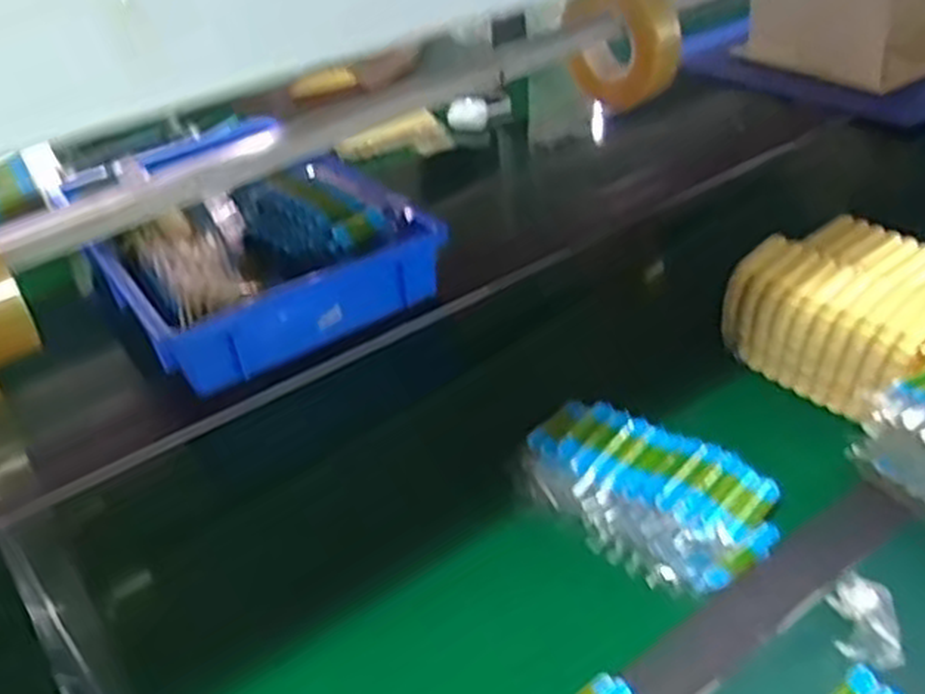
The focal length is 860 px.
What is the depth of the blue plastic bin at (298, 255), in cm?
94.1
